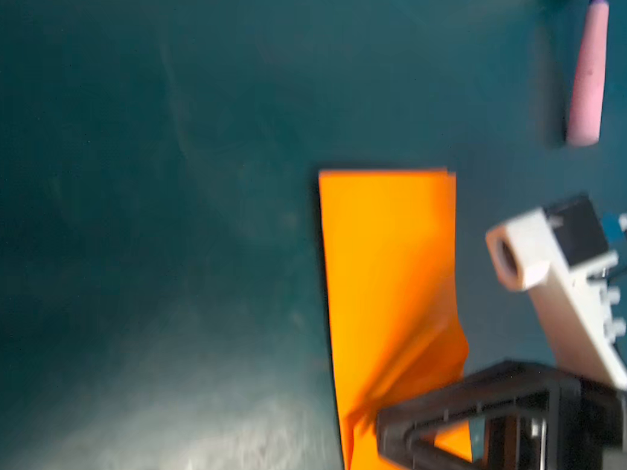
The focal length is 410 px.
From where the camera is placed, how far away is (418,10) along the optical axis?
0.706 ft

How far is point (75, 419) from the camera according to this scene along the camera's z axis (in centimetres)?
13.2

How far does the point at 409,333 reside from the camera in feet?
0.681

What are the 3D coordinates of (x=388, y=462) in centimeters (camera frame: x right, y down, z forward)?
(3.6, 10.0, 18.2)

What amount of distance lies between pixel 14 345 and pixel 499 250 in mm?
186

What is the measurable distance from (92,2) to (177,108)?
0.033 m

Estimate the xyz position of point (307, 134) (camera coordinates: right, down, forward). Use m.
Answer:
(-0.001, -0.039, 0.177)

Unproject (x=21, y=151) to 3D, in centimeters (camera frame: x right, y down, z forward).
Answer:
(-7.7, -2.1, 12.7)

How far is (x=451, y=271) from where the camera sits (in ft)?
0.741

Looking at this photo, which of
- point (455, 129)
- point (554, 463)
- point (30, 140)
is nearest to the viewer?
point (30, 140)

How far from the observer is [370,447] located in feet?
0.633

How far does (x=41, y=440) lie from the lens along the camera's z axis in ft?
0.419

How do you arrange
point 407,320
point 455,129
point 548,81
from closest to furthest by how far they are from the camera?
point 407,320 < point 455,129 < point 548,81

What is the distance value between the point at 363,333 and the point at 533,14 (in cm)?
26.1

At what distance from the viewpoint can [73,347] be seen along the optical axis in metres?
0.132

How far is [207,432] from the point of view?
0.500ft

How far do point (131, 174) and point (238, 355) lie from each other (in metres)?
0.069

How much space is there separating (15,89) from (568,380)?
21.5cm

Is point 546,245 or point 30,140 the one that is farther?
point 546,245

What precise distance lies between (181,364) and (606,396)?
0.169m

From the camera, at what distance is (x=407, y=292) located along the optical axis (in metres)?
0.207

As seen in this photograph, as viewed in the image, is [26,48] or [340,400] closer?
[26,48]

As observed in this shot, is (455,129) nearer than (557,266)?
No
